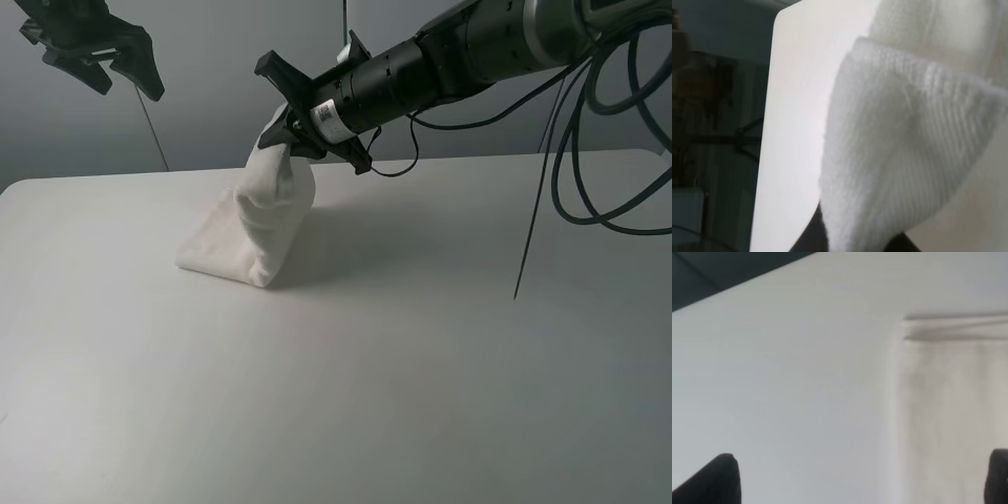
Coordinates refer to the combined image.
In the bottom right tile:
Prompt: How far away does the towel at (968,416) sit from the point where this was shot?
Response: 33.2 cm

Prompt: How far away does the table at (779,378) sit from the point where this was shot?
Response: 34.5 cm

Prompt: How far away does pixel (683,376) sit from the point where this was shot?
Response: 34.7 cm

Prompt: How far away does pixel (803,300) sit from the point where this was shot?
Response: 34.4 cm

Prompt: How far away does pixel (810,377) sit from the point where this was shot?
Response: 34.4 cm

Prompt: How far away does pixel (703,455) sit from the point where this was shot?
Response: 34.6 cm

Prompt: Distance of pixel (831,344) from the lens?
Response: 34.3 cm

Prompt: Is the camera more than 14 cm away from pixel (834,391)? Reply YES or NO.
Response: YES

